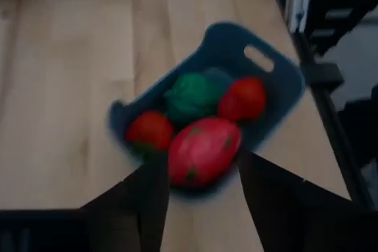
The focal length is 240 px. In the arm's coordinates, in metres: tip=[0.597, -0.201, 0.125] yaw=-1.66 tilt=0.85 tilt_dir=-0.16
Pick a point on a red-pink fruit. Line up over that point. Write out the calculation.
Red-pink fruit: pixel (203, 151)
Where the gripper would land: (189, 198)
Gap right in the picture ≈ 0.008 m
Gap up in the picture ≈ 0.030 m
Picture right, in the arm's axes = (cos(yaw), sin(yaw)) = (cos(-1.66), sin(-1.66)) = (-0.089, -0.996)
Picture up, in the arm's axes = (-sin(yaw), cos(yaw)) = (0.996, -0.089)
Move = gap right × picture right + gap up × picture up = 0.008 × (-0.089, -0.996) + 0.030 × (0.996, -0.089) = (0.029, -0.011) m
Goal = tip + move = (0.597, -0.201) + (0.029, -0.011) = (0.626, -0.212) m
Distance to move = √(0.029² + (-0.011)²) = 0.031 m
Lined up already (within 0.02 m)? 0.031 ≥ 0.02, so no
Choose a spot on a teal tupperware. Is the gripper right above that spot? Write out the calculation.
Teal tupperware: pixel (281, 68)
Where the gripper would land: (189, 198)
Gap right in the picture ≈ 0.078 m
Gap up in the picture ≈ 0.103 m
Picture right, in the arm's axes = (cos(yaw), sin(yaw)) = (cos(-1.66), sin(-1.66)) = (-0.089, -0.996)
Picture up, in the arm's axes = (-sin(yaw), cos(yaw)) = (0.996, -0.089)
Move = gap right × picture right + gap up × picture up = 0.078 × (-0.089, -0.996) + 0.103 × (0.996, -0.089) = (0.096, -0.087) m
Goal = tip + move = (0.597, -0.201) + (0.096, -0.087) = (0.693, -0.288) m
Distance to move = √(0.096² + (-0.087)²) = 0.130 m
Lined up (within 0.02 m)? 0.130 ≥ 0.02, so no
